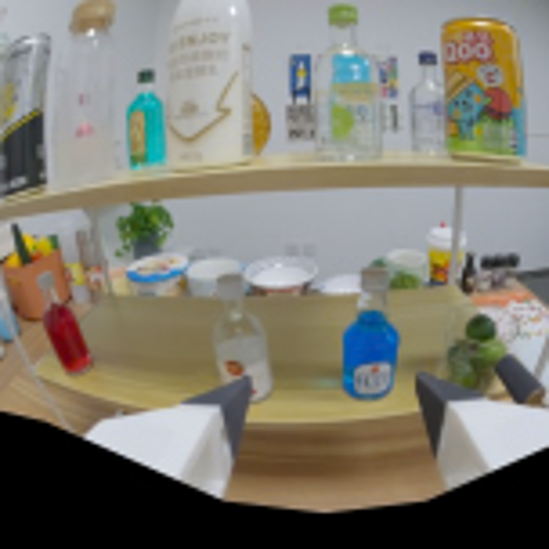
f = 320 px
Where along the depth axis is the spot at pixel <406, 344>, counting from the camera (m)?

around 0.271 m

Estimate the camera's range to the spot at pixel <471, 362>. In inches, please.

around 7.3 in

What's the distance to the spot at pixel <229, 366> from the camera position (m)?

around 0.213 m

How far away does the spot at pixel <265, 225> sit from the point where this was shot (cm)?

around 207.8 cm

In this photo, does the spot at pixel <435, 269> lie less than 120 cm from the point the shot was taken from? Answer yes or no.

yes

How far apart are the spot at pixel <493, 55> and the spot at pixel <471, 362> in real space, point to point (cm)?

around 20.2 cm

